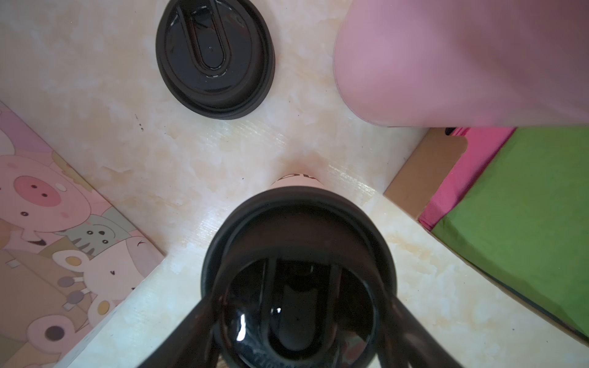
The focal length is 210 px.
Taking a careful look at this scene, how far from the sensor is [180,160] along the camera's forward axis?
0.627 ft

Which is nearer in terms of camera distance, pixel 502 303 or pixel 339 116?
pixel 339 116

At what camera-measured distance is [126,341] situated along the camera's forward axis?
228 millimetres

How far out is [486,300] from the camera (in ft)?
0.742

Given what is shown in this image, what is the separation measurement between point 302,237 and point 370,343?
51 millimetres

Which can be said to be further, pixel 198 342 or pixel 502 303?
pixel 502 303

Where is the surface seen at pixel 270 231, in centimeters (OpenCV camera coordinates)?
(-1.0, 1.9, 7.7)

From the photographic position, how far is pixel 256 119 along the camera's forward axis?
185mm

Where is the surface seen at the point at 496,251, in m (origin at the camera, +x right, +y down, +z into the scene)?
(0.160, 0.056, 0.165)

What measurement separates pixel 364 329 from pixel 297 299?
3.0cm

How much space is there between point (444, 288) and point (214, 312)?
24.7cm

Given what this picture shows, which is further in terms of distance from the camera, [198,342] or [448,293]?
[448,293]

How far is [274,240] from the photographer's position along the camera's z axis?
0.239 ft

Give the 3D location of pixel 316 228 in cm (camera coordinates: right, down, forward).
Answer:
(0.8, 1.8, 7.8)

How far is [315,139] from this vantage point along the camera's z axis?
7.45 inches

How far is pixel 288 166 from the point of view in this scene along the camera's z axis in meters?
0.194

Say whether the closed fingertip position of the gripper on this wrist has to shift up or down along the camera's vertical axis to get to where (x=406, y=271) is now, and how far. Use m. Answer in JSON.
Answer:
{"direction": "down", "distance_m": 0.042}

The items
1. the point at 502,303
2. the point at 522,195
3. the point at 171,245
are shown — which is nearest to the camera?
the point at 522,195

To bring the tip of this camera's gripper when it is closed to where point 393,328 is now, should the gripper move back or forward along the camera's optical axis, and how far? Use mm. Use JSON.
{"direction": "back", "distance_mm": 20}

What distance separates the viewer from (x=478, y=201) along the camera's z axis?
6.24 inches

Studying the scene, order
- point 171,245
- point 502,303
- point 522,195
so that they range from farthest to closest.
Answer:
point 502,303
point 171,245
point 522,195

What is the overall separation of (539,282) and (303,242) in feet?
0.740

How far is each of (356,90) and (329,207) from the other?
99mm

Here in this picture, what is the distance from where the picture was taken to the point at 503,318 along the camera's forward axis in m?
0.231

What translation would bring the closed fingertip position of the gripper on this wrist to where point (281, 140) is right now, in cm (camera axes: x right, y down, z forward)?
(-1.4, -8.2, 9.4)

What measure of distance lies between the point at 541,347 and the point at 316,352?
0.342 metres

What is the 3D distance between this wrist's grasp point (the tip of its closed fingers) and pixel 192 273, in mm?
166
